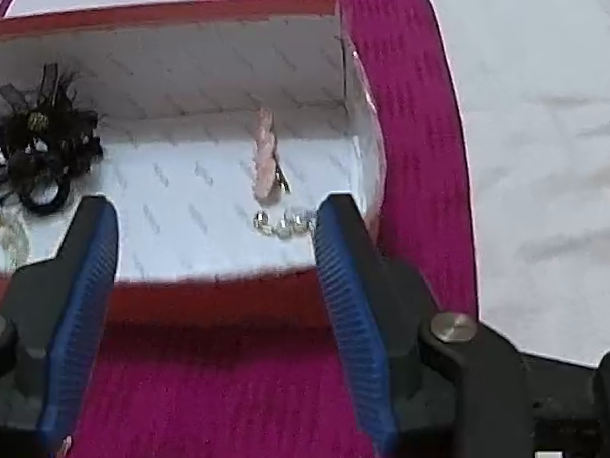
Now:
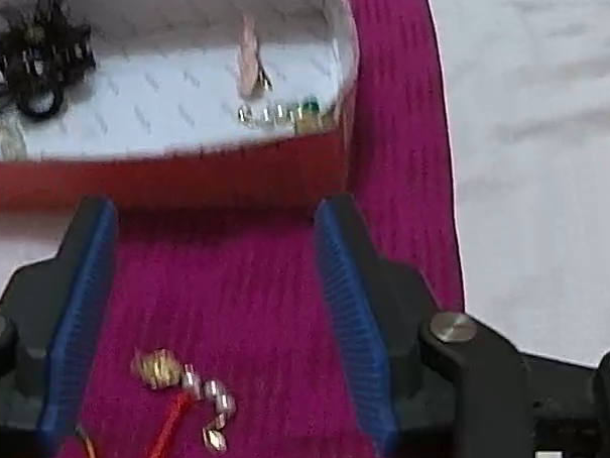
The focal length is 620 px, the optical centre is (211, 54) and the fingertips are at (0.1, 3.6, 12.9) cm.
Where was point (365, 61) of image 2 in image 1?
[388, 161]
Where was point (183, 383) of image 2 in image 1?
out of view
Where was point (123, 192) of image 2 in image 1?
[133, 307]
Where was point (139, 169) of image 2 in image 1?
[150, 292]
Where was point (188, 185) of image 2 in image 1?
[201, 303]
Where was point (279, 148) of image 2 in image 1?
[300, 278]
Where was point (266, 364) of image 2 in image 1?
out of view
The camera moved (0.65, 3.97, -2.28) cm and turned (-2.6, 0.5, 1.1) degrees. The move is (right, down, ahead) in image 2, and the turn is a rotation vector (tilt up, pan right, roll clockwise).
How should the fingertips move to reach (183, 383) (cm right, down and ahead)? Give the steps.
Same point in image 1: out of view, so can't triangulate
Estimated depth ~ 22.2 cm
Right of the camera ~ -1.1 cm
Down from the camera ~ 13.1 cm
Offset = (right, down, depth) - fingertips = (-1.1, 13.1, 22.2) - (0.1, 3.6, 12.9) = (-1.2, 9.5, 9.3) cm
Between the fingers? no
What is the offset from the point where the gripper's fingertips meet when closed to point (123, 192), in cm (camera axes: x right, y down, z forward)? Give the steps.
Same point in image 1: (133, 307)
Lens distortion: too large to triangulate
Estimated depth ~ 29.6 cm
Right of the camera = (x - centre x) * depth / focal length = (123 - 211) * 29.6 / 620 = -4.2 cm
Down from the camera = (y - centre y) * depth / focal length = (192 - 54) * 29.6 / 620 = 6.6 cm
Offset = (right, down, depth) - fingertips = (-4.2, 6.6, 29.6) - (0.1, 3.6, 12.9) = (-4.3, 3.0, 16.7) cm
Between the fingers? no
